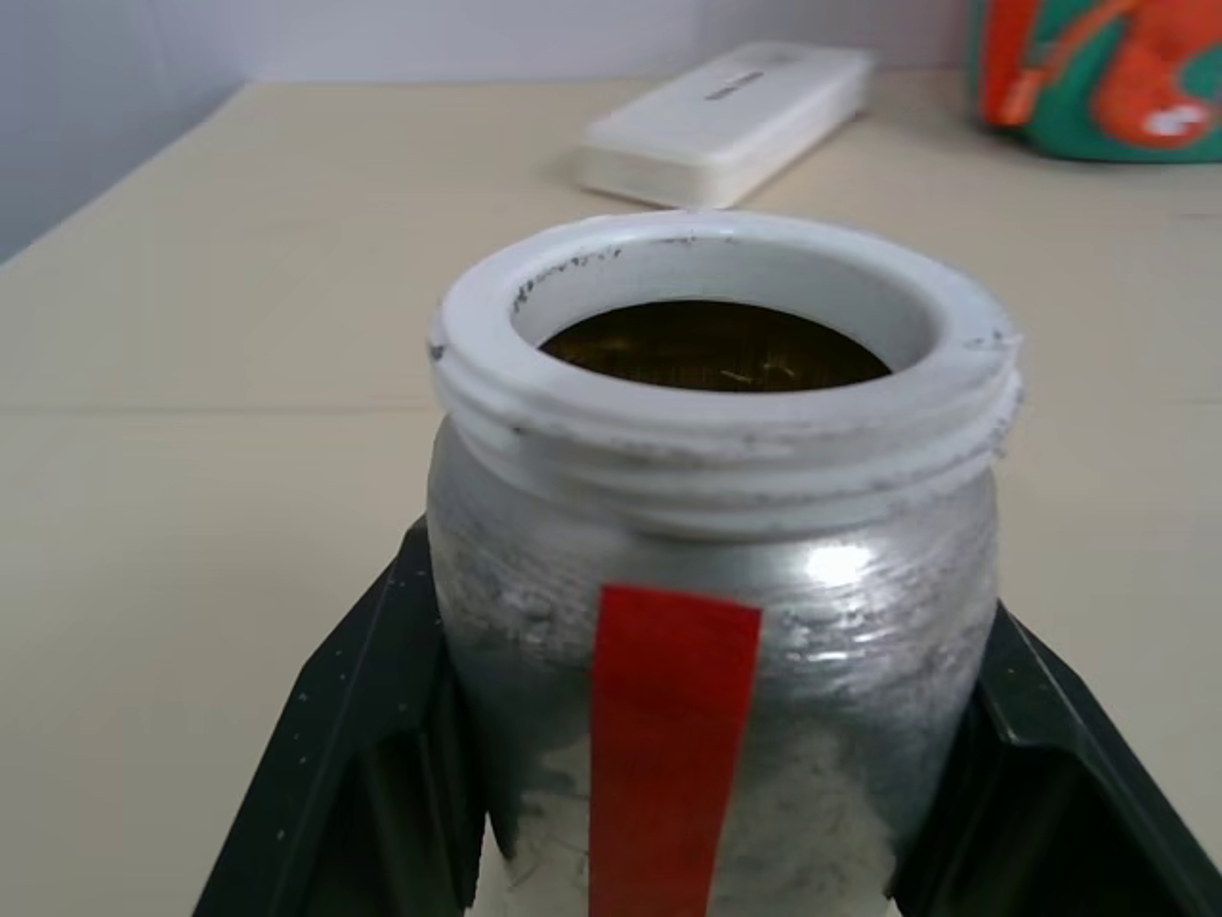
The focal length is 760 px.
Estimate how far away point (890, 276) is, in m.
0.07
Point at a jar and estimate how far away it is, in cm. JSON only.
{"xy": [833, 511], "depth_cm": 5.2}
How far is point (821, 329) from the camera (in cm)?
7.0
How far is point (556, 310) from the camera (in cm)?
6.8
